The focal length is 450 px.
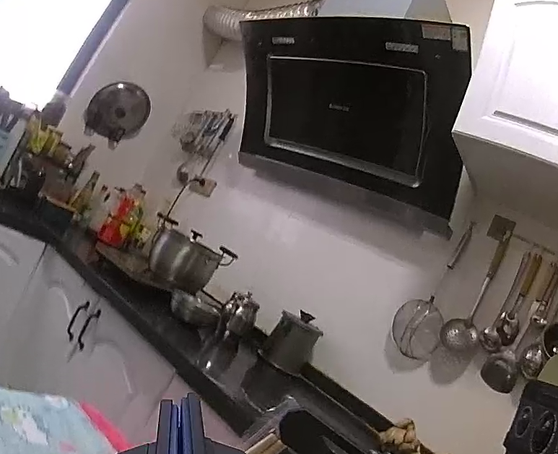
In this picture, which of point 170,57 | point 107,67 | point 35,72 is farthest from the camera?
point 170,57

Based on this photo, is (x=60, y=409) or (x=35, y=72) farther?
(x=35, y=72)

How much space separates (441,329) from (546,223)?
429 millimetres

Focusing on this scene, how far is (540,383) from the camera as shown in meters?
0.199

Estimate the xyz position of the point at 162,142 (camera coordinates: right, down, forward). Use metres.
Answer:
(-0.562, -0.433, 2.147)

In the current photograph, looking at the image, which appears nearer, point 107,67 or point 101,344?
point 101,344

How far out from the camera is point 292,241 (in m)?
1.534

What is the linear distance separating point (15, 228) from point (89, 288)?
397 mm

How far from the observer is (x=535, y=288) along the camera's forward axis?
102.3cm

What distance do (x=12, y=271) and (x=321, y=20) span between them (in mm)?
1292

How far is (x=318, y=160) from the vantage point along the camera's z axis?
57.58 inches

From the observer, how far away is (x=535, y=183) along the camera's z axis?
0.955 meters

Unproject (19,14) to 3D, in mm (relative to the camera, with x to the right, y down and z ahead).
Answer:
(-1069, -1027, 1605)

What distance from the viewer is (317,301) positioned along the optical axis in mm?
1383

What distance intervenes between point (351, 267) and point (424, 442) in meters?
0.561

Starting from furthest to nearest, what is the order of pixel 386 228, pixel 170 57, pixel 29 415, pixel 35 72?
1. pixel 170 57
2. pixel 35 72
3. pixel 386 228
4. pixel 29 415

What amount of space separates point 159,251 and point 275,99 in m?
0.686

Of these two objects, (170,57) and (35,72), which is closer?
(35,72)

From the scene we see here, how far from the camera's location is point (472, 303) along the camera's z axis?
3.643 feet

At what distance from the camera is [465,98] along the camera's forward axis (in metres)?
1.006

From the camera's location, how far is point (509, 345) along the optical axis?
1016 millimetres

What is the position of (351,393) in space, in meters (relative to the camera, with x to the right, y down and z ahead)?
(0.222, 0.457, 1.196)

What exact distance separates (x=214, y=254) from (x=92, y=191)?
838mm
